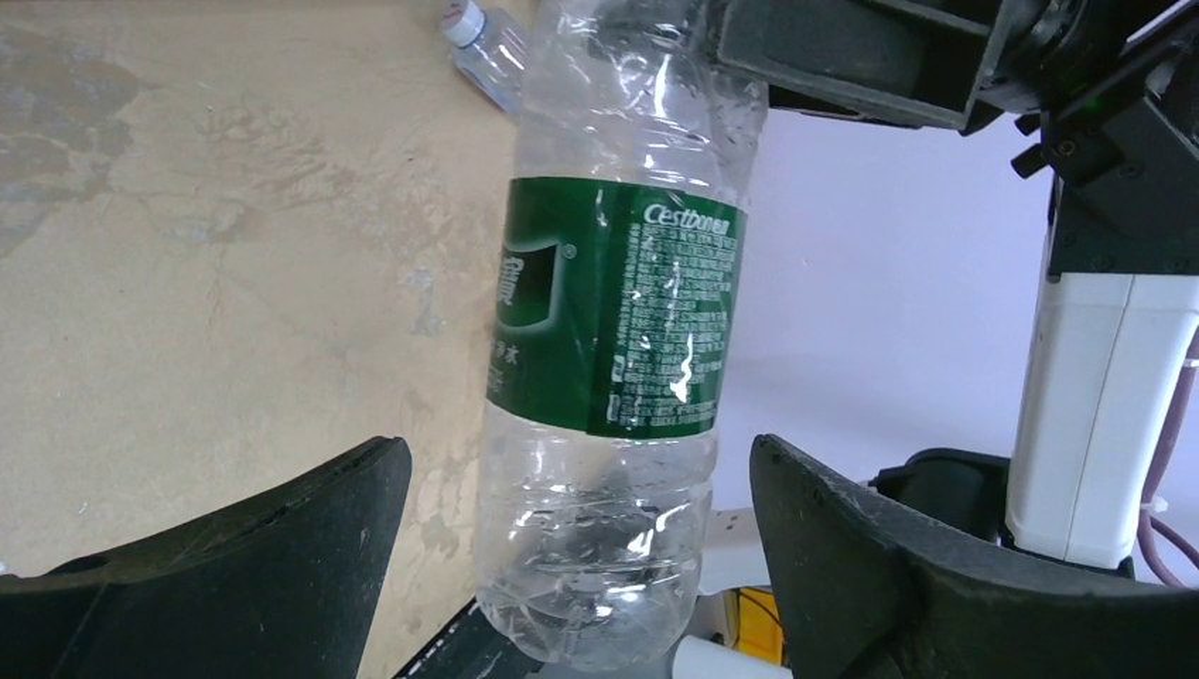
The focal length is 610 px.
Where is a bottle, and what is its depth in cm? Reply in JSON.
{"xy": [638, 119], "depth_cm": 13.3}
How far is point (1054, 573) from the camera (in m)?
0.068
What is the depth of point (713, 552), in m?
0.497
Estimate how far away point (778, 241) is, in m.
0.711
